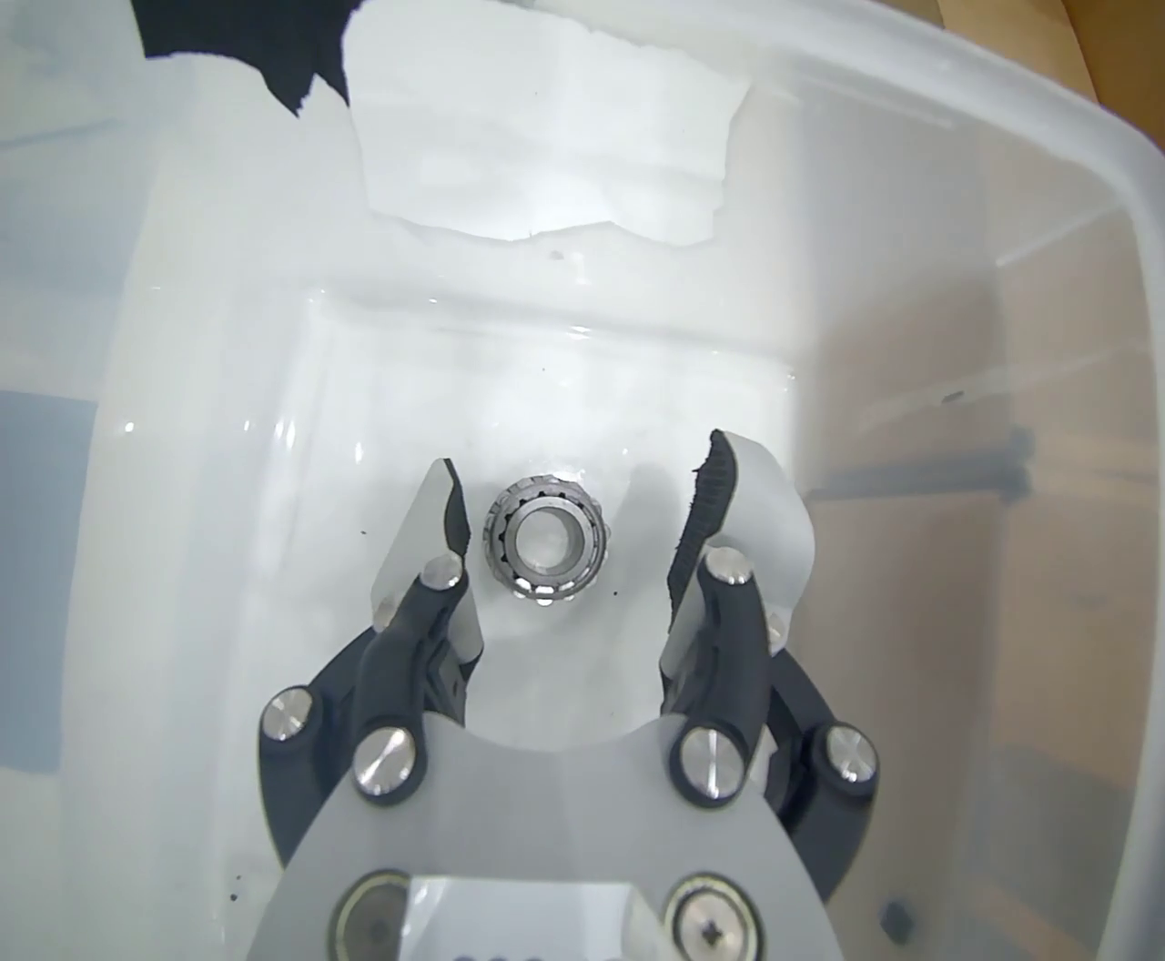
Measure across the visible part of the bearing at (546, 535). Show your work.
Actual span ≈ 3.6 cm
Opposite edges: (508, 588), (582, 488)
Span in pixels = √((582 - 508)² + (588 - 488)²) = 124 px
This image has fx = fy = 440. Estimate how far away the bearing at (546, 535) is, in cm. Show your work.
Distance = focal length · actual span / span in pixels = 440 · 3.6 / 124 = 12.8 cm
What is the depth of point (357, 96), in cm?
14.4
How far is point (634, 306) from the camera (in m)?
0.147
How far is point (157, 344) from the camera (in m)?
0.128
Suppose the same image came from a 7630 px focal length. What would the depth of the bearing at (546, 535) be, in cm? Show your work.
Distance = focal length · actual span / span in pixels = 7630 · 3.6 / 124 = 221.5 cm
